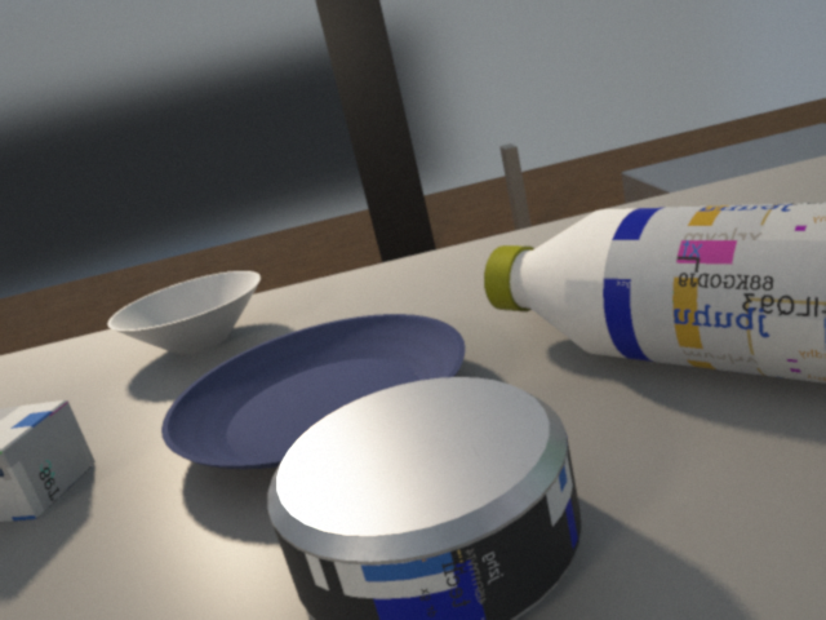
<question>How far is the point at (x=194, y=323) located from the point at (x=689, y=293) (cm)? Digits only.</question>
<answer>26.4</answer>
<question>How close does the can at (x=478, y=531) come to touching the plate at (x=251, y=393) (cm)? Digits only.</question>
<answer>0.4</answer>
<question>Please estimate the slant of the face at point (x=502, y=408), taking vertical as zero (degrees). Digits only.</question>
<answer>90</answer>
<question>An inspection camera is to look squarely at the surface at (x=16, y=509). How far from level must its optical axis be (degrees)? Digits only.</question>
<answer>0</answer>
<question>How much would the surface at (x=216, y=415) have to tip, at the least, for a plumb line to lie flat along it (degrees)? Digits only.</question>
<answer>61</answer>
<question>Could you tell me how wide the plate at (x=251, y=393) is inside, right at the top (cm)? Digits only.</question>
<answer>12.7</answer>
